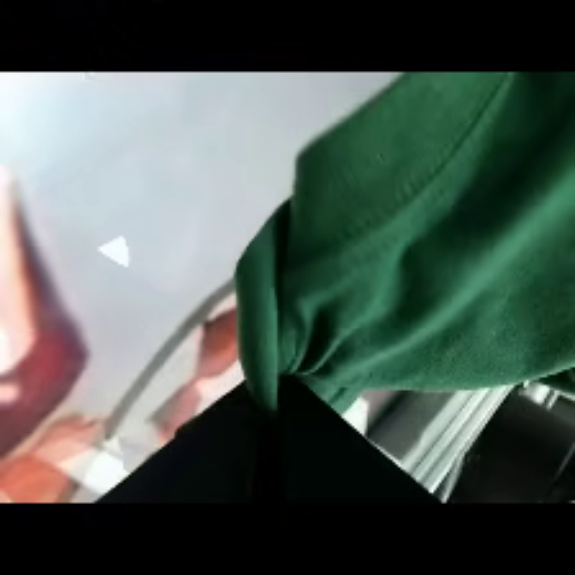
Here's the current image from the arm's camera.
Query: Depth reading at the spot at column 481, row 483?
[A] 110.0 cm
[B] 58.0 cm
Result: B
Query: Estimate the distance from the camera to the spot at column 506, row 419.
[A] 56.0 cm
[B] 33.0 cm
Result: A
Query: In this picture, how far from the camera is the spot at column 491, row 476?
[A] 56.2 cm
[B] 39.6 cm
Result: A
